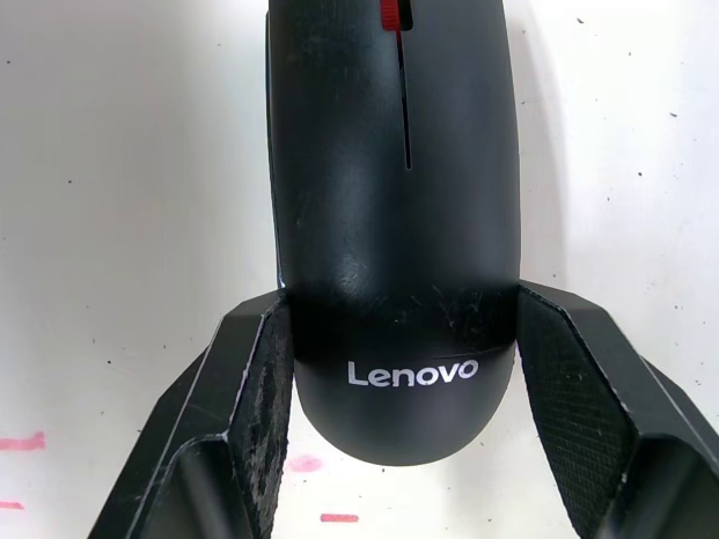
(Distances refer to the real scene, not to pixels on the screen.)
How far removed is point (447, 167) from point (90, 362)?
0.108 metres

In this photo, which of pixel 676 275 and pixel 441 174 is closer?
pixel 441 174

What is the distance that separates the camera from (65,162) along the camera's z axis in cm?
11.4

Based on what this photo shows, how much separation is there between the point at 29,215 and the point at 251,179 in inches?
2.39

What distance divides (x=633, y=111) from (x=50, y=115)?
148mm

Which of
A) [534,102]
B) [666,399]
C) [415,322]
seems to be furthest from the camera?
[534,102]

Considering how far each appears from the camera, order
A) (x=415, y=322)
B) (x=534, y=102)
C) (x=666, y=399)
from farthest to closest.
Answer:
1. (x=534, y=102)
2. (x=415, y=322)
3. (x=666, y=399)

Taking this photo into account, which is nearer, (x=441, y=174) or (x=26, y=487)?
(x=441, y=174)

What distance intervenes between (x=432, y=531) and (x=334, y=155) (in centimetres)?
11.0

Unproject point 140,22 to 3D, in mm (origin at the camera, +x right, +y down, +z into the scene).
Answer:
(-55, -62, 110)

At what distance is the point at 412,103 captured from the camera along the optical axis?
0.091 meters

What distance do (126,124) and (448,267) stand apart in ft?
0.290

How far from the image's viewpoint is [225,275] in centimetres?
11.8

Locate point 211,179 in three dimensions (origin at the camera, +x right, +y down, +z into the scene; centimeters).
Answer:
(-3.8, -2.3, 11.5)

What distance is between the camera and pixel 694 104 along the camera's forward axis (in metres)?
0.111

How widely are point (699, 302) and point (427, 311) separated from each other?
8.2 centimetres

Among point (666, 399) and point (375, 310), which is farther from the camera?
point (375, 310)

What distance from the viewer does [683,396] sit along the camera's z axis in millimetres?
62

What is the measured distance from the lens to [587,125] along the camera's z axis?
0.369 feet

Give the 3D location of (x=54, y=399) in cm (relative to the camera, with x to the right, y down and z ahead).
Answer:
(-8.6, 3.7, 12.4)

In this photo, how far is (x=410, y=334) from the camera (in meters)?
0.091

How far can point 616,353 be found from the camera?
0.068 meters

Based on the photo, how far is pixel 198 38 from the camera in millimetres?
110
